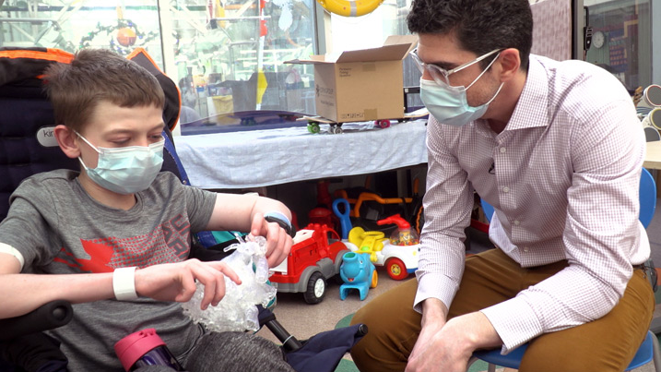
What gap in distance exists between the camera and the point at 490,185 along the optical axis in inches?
54.4

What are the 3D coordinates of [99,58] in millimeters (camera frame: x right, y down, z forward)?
(-512, -282, 1264)

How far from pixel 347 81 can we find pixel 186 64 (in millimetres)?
1297

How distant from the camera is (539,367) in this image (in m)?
1.05

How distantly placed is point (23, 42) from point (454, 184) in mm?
2946

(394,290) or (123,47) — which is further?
(123,47)

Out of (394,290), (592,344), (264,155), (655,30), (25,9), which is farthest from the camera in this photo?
(655,30)

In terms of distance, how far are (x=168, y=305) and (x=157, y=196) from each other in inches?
10.5

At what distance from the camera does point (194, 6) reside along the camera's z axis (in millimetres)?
3628

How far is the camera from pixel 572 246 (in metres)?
1.14

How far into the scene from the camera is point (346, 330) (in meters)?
1.15

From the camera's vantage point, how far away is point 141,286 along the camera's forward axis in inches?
37.2

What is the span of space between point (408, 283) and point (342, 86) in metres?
1.64

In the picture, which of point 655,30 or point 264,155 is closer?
point 264,155

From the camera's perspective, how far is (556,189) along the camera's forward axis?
1259 mm

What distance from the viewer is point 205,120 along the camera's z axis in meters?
3.73

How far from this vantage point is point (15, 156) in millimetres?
1359

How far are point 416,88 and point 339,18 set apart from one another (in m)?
0.88

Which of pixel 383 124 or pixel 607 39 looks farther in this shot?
pixel 607 39

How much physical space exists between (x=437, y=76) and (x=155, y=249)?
746 millimetres

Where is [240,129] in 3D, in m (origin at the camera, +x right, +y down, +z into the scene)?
(-0.60, -0.37, 3.78)

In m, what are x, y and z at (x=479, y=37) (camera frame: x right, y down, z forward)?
(0.32, -0.32, 1.23)

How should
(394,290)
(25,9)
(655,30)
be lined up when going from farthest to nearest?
(655,30) > (25,9) > (394,290)
